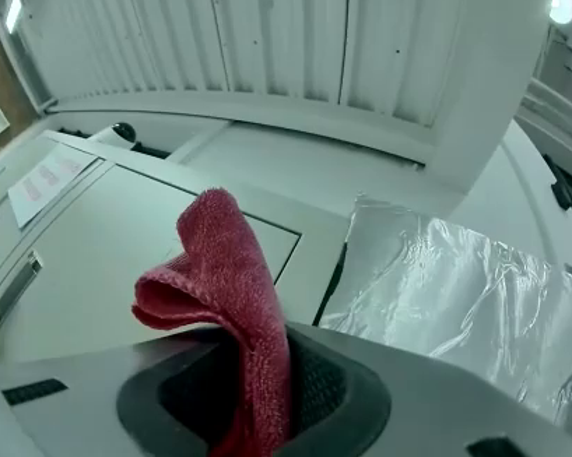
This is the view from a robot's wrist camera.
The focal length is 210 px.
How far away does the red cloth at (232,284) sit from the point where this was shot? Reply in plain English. 7.5 centimeters, roughly.
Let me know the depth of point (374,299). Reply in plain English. Depth: 19.5 centimeters.
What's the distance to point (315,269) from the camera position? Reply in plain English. It's roughly 13.9 centimeters from the lens.
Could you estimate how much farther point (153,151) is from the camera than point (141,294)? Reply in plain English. Point (153,151) is farther by 154.2 centimeters.
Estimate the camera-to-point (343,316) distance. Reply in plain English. It's 18.7 centimeters away.
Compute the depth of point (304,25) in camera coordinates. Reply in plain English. Maybe 77.6 centimeters.
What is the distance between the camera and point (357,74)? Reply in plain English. Somewhere near 88.1 centimeters.
